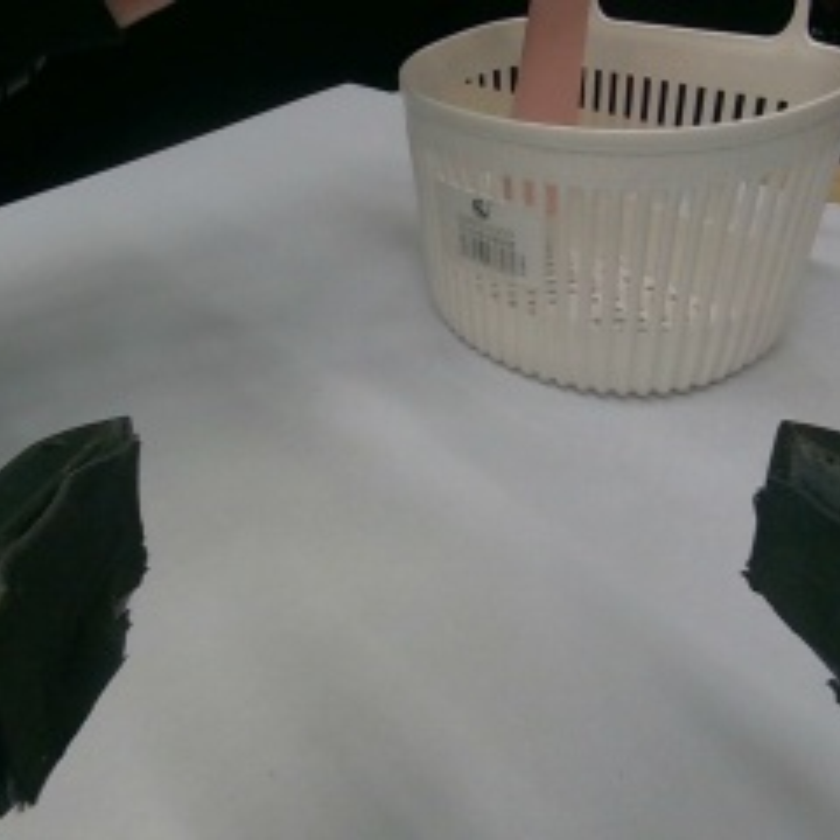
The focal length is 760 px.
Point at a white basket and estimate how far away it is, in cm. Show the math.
Position in the image: (621, 225)
Opposite edges: (420, 202), (826, 195)
Size in pixels = √((826 - 420)² + (202 - 195)²) = 406 px
Actual size ≈ 13.6 cm
Distance = focal length · actual size / size in pixels = 760 · 13.6 / 406 = 25.5 cm
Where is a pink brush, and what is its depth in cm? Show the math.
Position in the image: (547, 92)
Opposite edges: (523, 57), (578, 63)
Size in pixels = √((578 - 523)² + (63 - 57)²) = 55 px
Actual size ≈ 2.3 cm
Distance = focal length · actual size / size in pixels = 760 · 2.3 / 55 = 31.8 cm
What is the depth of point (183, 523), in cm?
25.9
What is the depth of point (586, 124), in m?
0.334
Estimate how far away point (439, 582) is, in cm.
22.6
